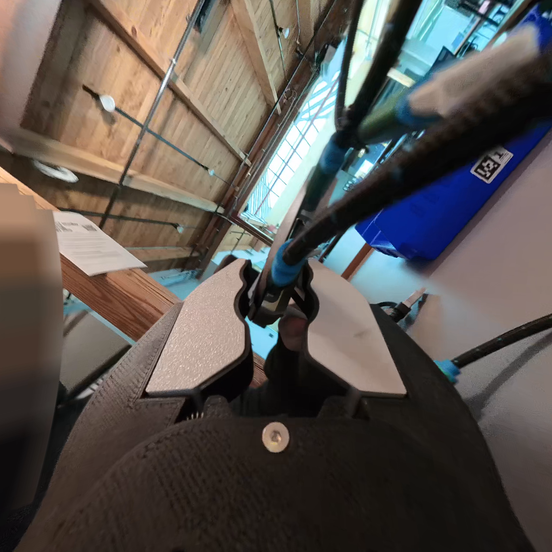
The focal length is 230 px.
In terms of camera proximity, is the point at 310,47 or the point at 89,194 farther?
the point at 310,47

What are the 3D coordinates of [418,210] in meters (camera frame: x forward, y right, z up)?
(0.313, 0.193, 0.089)

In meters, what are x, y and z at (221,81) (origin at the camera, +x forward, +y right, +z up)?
(3.453, -0.817, 2.904)

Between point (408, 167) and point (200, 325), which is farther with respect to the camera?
point (200, 325)

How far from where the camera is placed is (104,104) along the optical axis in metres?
2.133

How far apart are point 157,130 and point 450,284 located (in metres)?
3.775

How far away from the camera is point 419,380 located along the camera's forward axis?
0.214 ft

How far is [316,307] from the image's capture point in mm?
92

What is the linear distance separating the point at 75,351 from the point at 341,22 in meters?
7.383

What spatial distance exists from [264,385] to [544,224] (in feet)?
1.194

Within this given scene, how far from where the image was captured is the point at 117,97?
7.843ft

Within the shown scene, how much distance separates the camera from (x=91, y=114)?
229.1cm

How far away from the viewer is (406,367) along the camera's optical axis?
69mm

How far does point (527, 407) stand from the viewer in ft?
0.428

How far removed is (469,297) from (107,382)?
0.283 meters

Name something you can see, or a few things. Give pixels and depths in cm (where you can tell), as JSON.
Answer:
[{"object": "blue-collared cable", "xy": [285, 270]}, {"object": "switch", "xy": [268, 304], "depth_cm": 11.8}, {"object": "blue bin", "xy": [448, 209], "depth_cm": 30.9}, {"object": "loose cable plug", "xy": [413, 300]}]

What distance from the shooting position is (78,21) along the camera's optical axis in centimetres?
183.6

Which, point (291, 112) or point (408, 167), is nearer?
point (408, 167)
